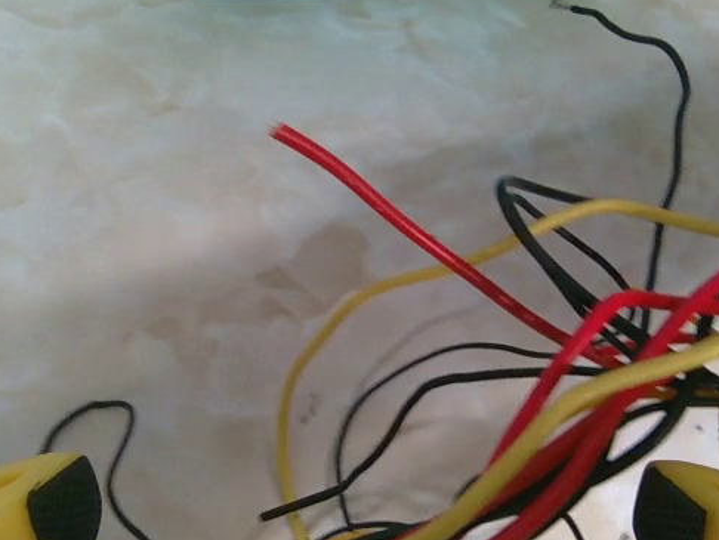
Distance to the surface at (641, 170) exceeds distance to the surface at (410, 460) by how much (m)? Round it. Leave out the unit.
0.06
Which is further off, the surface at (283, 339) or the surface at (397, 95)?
surface at (397, 95)
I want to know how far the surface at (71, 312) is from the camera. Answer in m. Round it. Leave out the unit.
0.17
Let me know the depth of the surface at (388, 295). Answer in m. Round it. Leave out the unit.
0.19
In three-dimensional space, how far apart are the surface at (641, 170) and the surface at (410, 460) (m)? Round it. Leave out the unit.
0.15
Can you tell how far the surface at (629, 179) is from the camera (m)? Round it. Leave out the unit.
0.23
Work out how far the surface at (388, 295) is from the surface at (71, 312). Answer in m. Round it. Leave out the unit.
0.10
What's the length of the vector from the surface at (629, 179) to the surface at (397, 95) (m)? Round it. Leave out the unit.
0.10
